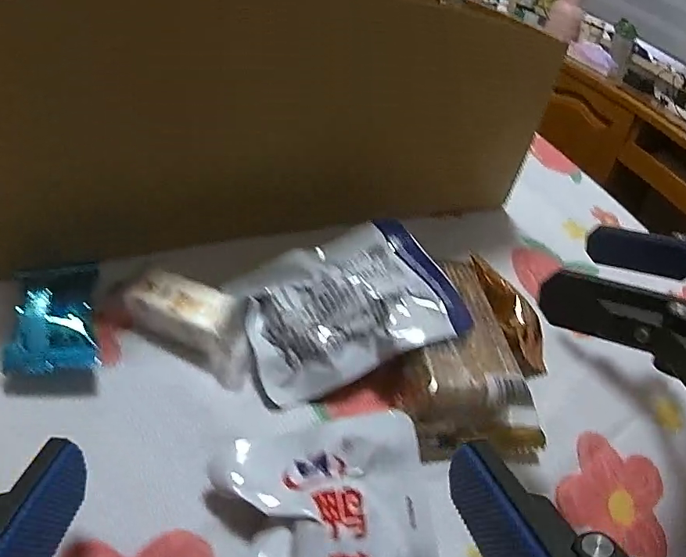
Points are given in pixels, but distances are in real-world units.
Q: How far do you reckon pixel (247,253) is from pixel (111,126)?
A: Approx. 8.9 cm
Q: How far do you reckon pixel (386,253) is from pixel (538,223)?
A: Approx. 16.9 cm
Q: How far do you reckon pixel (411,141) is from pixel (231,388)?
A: Approx. 14.7 cm
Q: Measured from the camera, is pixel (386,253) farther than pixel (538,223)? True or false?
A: False
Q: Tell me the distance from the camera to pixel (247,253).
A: Approx. 22.1 cm
